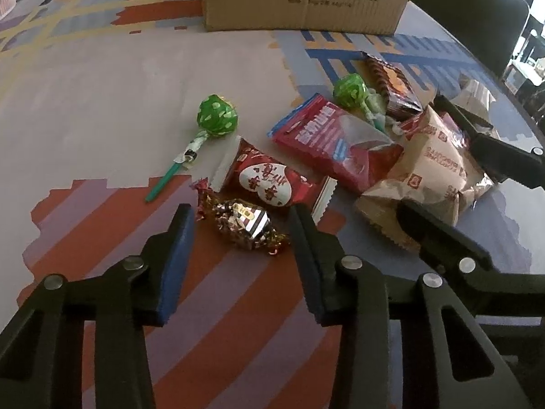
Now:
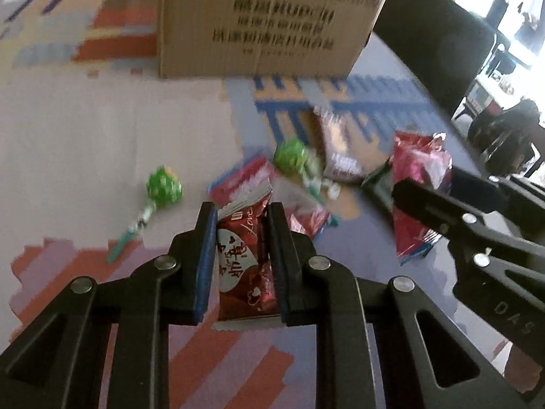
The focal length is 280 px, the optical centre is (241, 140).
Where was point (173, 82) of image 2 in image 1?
[220, 34]
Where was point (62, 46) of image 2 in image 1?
[102, 14]
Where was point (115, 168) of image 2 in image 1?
[161, 107]
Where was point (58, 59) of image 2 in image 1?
[99, 24]
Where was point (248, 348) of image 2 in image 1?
hidden
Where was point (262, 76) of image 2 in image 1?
[310, 29]
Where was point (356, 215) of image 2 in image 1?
hidden
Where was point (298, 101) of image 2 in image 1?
[349, 50]
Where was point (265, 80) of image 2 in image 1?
[313, 33]
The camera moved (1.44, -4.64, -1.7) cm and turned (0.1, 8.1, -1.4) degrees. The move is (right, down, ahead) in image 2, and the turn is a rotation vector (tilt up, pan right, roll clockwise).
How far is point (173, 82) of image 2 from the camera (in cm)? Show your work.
Match in image 1: (220, 34)
Lens distortion: too large to triangulate
Estimated depth ~ 27.5 cm
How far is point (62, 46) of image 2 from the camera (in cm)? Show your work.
Match in image 1: (102, 14)
Lens distortion: too large to triangulate
Estimated depth ~ 29.8 cm
